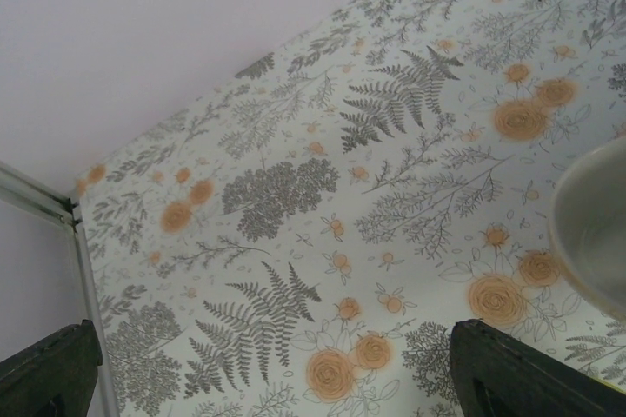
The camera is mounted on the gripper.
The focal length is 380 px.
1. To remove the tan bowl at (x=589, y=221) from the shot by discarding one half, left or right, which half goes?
right
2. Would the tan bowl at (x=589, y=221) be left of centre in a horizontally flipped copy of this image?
yes
